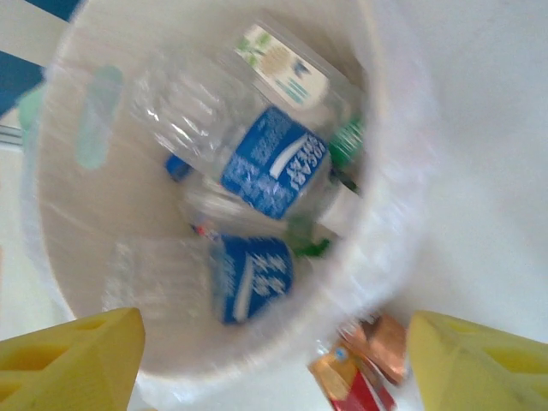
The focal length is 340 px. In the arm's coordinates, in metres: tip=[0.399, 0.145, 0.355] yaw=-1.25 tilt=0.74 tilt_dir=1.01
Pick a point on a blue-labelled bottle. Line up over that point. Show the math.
Blue-labelled bottle: pixel (276, 165)
Going straight down, the gripper lands at: (328, 302)
Error right in the picture ≈ -0.051 m
Error up in the picture ≈ 0.066 m
Picture right, in the arm's axes = (cos(yaw), sin(yaw)) = (cos(-1.25), sin(-1.25)) = (0.315, -0.949)
Picture up, in the arm's axes = (-sin(yaw), cos(yaw)) = (0.949, 0.315)
Move = error right · picture right + error up · picture up = -0.051 · (0.315, -0.949) + 0.066 · (0.949, 0.315) = (0.047, 0.069) m
Goal = tip + move = (0.399, 0.145) + (0.047, 0.069) = (0.446, 0.214) m
Length of the move = √(0.047² + 0.069²) = 0.083 m
Lined up before the move (within 0.02 m)? 0.083 ≥ 0.02, so no
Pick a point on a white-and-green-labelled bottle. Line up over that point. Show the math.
White-and-green-labelled bottle: pixel (282, 76)
Going straight down, the gripper lands at: (328, 302)
Error right in the picture ≈ -0.063 m
Error up in the picture ≈ 0.137 m
Picture right, in the arm's axes = (cos(yaw), sin(yaw)) = (cos(-1.25), sin(-1.25)) = (0.315, -0.949)
Picture up, in the arm's axes = (-sin(yaw), cos(yaw)) = (0.949, 0.315)
Move = error right · picture right + error up · picture up = -0.063 · (0.315, -0.949) + 0.137 · (0.949, 0.315) = (0.110, 0.103) m
Goal = tip + move = (0.399, 0.145) + (0.110, 0.103) = (0.509, 0.248) m
Length of the move = √(0.110² + 0.103²) = 0.151 m
Lined up before the move (within 0.02 m)? 0.151 ≥ 0.02, so no
